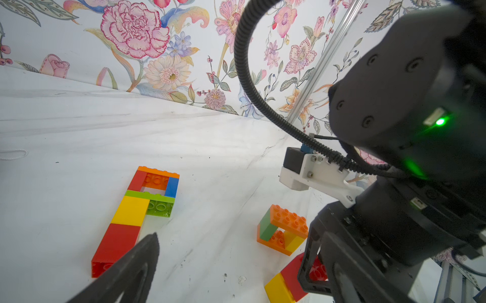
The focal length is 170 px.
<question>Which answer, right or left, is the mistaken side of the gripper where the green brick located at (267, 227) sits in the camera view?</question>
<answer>Left</answer>
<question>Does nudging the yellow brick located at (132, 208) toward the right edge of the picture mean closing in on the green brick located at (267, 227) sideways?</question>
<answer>Yes</answer>
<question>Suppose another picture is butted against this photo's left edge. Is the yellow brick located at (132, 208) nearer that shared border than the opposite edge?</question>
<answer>Yes</answer>
